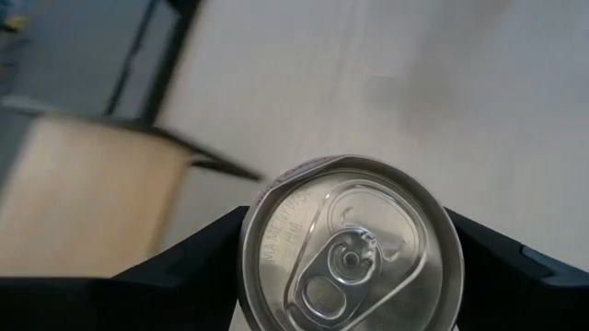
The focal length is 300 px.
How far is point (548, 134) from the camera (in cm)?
30.5
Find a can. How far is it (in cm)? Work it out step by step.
Pixel: (352, 263)
Edges: (240, 243), (459, 243)
Apparent size = 459 − 240 = 219 px
Real size ≈ 5.7 cm
Distance from the camera = focal length × real size / apparent size = 300 × 5.7 / 219 = 7.8 cm
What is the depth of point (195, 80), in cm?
46.0
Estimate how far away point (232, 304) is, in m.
0.09
